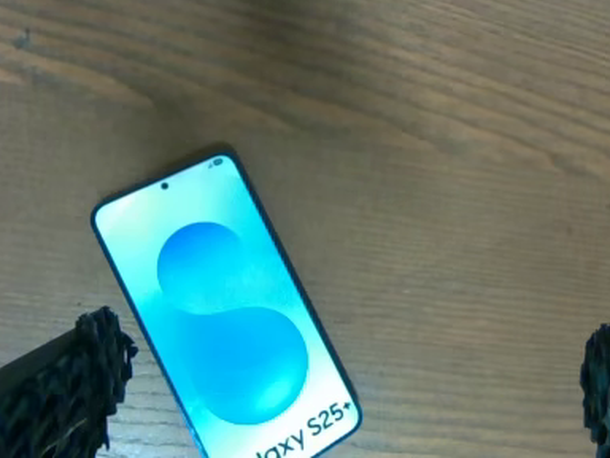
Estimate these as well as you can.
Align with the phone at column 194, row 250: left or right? left
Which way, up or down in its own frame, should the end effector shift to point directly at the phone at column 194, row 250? down
